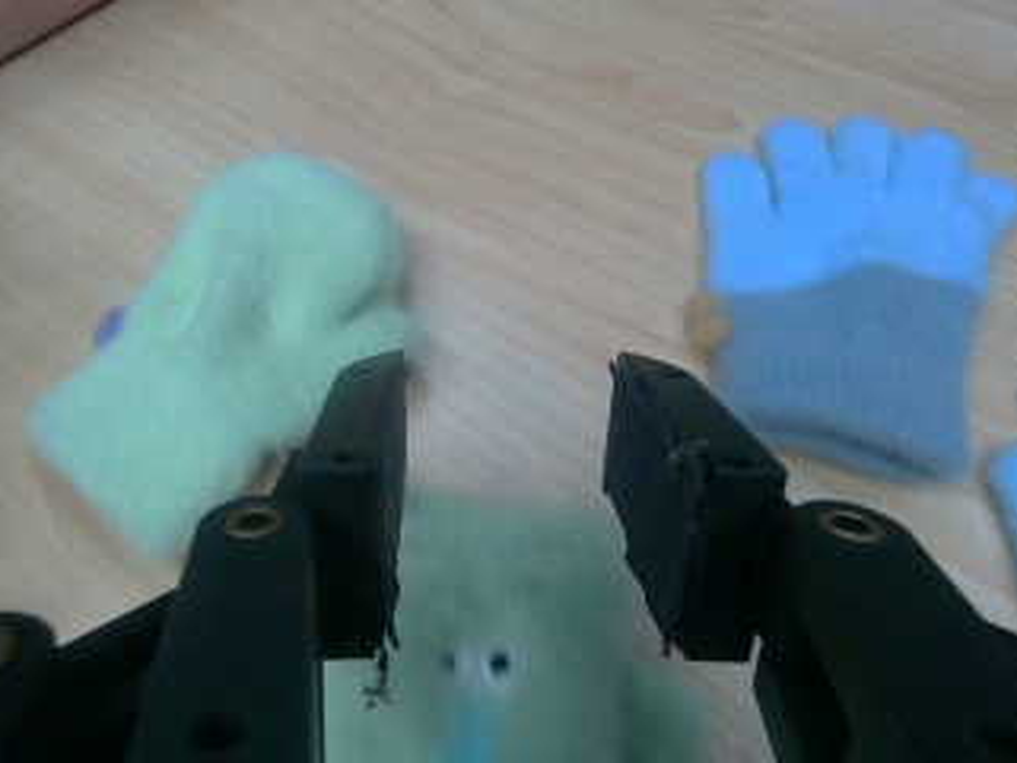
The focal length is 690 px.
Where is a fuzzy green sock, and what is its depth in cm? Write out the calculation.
Location: (262, 309)
Edge pixels: (67, 479), (382, 203)
Span in the image = √((382 − 67)² + (479 − 203)²) = 419 px
Physical span ≈ 10.7 cm
Depth = focal length × physical span / span in the image = 690 × 10.7 / 419 = 17.6 cm
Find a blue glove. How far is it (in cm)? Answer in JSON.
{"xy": [856, 220], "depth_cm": 20.0}
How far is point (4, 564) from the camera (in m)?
0.17
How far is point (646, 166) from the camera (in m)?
0.23
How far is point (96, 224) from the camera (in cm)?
22.7
